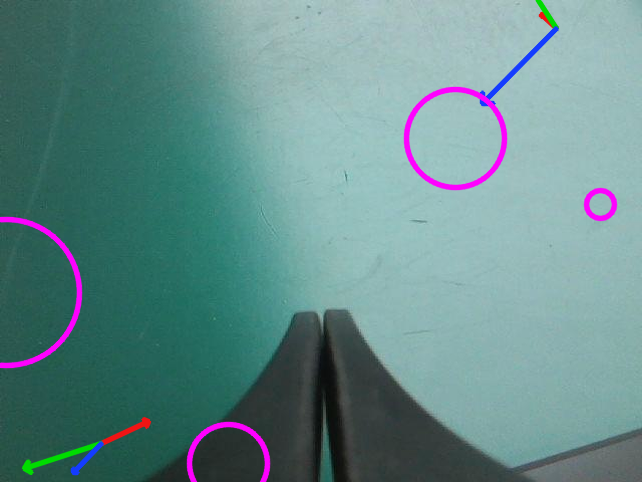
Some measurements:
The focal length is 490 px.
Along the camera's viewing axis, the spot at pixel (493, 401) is 0.234m out.
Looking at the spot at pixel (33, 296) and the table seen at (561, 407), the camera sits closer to the table seen at (561, 407).
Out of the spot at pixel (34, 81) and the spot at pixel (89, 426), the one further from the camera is the spot at pixel (34, 81).
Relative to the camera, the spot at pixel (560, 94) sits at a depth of 0.314m.
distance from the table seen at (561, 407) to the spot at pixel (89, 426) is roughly 0.221m
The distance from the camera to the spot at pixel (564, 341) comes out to 0.246m.
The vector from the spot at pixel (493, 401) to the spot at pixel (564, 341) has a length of 0.048m.
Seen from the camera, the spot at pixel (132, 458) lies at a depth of 0.228m.
